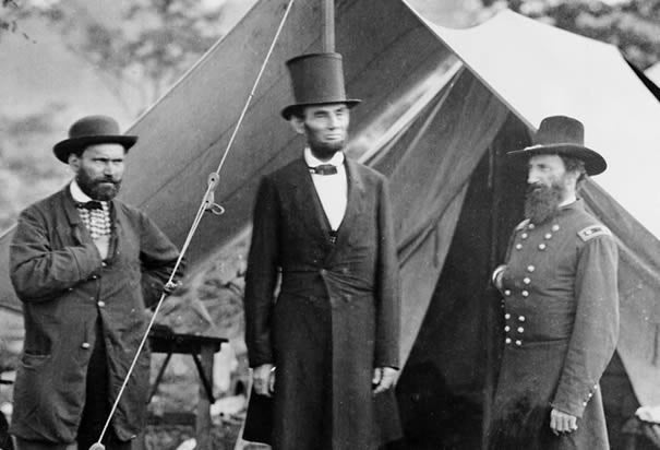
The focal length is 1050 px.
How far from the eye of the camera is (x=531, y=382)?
4117 millimetres

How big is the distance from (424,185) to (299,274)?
131 cm

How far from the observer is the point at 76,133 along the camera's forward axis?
4.36m

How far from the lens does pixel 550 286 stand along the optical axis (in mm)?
4156

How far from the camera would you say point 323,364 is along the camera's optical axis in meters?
4.05

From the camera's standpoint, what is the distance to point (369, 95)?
507 centimetres

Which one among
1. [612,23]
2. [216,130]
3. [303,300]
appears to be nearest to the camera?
[303,300]

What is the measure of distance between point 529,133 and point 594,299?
118cm

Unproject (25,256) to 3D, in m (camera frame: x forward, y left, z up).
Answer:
(4.18, 1.21, -0.12)

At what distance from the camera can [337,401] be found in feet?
13.1

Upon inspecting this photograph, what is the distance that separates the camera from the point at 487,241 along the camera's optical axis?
5.18 m

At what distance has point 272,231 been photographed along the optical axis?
4.12 meters

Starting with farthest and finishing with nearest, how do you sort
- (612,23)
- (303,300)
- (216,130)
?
(612,23) > (216,130) > (303,300)

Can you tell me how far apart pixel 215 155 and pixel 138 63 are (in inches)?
23.9

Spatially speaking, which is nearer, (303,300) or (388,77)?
(303,300)

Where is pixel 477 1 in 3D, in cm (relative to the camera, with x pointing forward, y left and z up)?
(562, -79, 119)

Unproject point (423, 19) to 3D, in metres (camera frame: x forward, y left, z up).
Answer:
(4.87, -0.43, 0.95)

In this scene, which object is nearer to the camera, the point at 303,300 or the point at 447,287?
the point at 303,300

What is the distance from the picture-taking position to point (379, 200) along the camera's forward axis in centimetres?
418

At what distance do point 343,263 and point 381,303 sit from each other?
0.21m

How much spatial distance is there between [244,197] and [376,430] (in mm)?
1412

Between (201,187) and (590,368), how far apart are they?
6.40 feet
